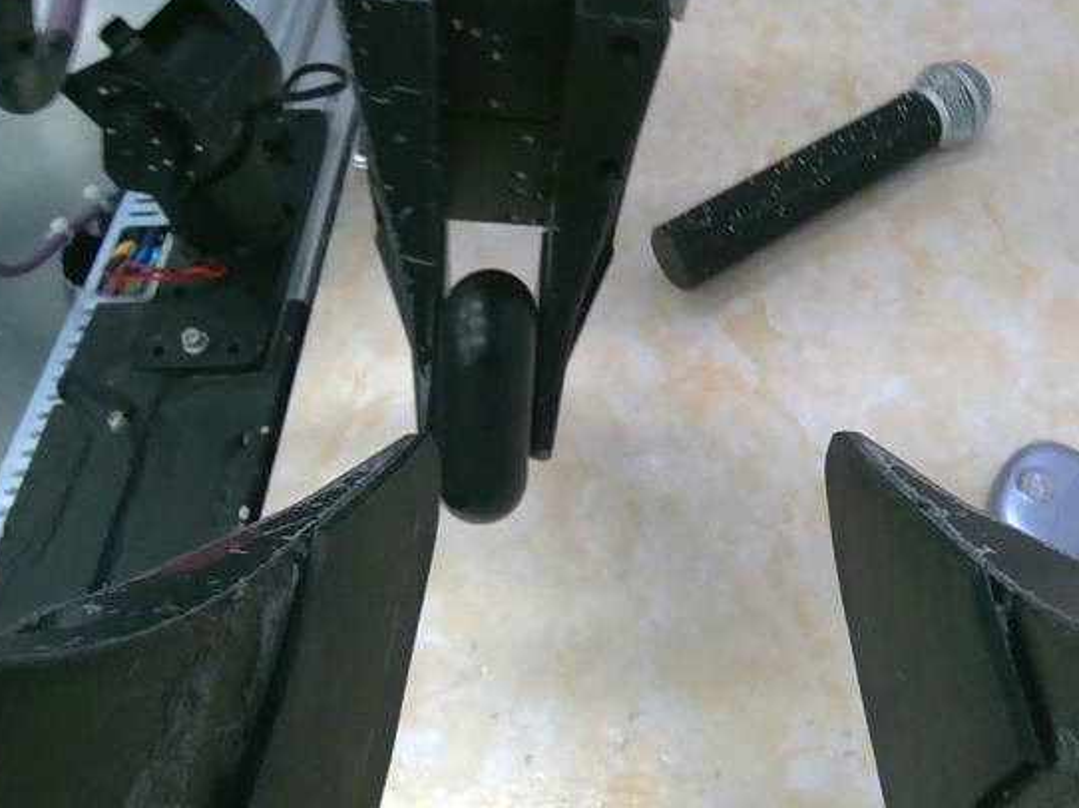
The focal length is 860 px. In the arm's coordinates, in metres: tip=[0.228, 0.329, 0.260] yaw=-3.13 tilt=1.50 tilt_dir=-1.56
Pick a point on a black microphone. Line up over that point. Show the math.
Black microphone: pixel (920, 122)
Spot straight below the gripper: (633, 746)
Error right in the picture ≈ 0.163 m
Error up in the picture ≈ 0.327 m
Picture right, in the arm's axes = (cos(yaw), sin(yaw)) = (cos(-3.13), sin(-3.13)) = (-1.000, -0.012)
Picture up, in the arm's axes = (-sin(yaw), cos(yaw)) = (0.012, -1.000)
Move = error right · picture right + error up · picture up = 0.163 · (-1.000, -0.012) + 0.327 · (0.012, -1.000) = (-0.159, -0.329) m
Goal = tip + move = (0.228, 0.329) + (-0.159, -0.329) = (0.069, 0.000) m
Length of the move = √((-0.159)² + (-0.329)²) = 0.365 m
Lined up before moving (within 0.02 m)? 0.365 ≥ 0.02, so no
